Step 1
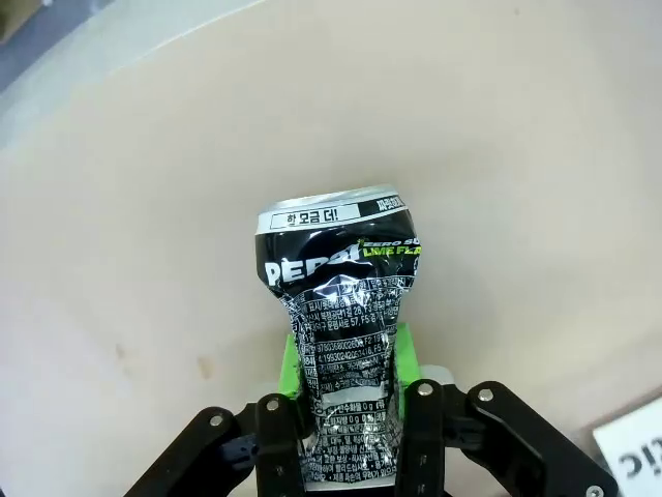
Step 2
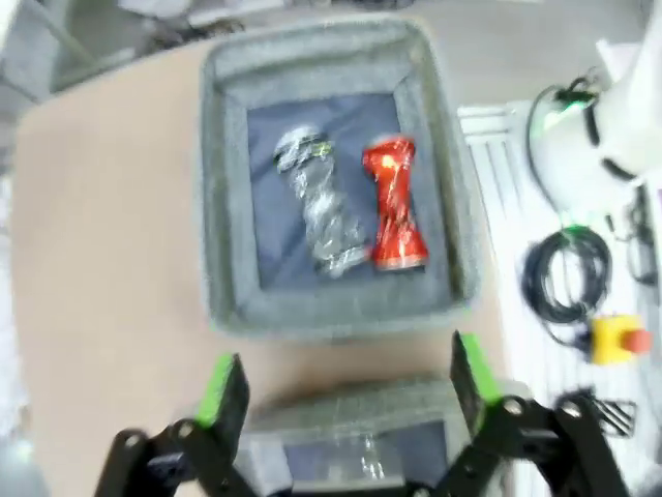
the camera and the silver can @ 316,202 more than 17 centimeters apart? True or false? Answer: true
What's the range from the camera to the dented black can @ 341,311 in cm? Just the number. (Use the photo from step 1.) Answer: 12.4
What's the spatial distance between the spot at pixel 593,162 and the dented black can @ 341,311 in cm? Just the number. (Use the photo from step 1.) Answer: 15.5
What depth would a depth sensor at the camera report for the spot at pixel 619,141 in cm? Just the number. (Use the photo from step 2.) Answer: 32.0
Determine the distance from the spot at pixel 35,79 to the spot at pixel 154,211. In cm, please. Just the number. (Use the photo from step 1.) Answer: 16.1
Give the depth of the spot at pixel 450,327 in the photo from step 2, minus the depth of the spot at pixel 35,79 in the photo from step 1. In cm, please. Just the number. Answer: 16.3
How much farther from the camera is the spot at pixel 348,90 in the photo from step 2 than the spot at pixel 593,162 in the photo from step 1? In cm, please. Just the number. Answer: 21.5
